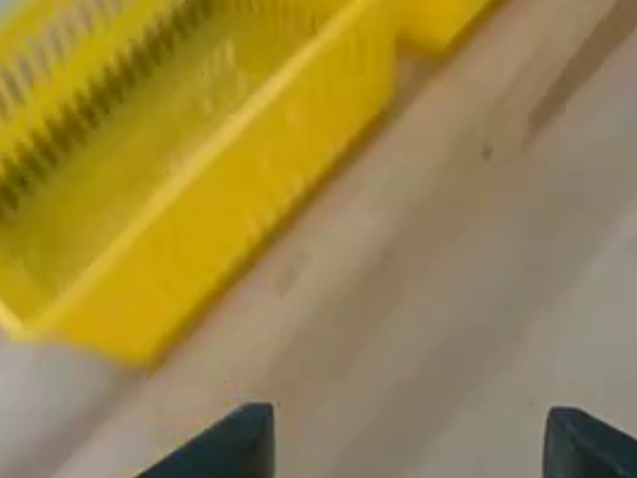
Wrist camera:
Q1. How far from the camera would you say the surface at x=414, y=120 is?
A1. It's roughly 10.5 inches from the lens.

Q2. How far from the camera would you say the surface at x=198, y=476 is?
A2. It's roughly 3.1 inches from the lens.

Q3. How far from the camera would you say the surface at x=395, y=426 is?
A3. It's roughly 8.2 inches from the lens.

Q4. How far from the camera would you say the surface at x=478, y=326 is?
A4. It's roughly 8.6 inches from the lens.

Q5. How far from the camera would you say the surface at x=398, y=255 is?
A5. It's roughly 9.4 inches from the lens.

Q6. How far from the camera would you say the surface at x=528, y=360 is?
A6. It's roughly 8.3 inches from the lens.

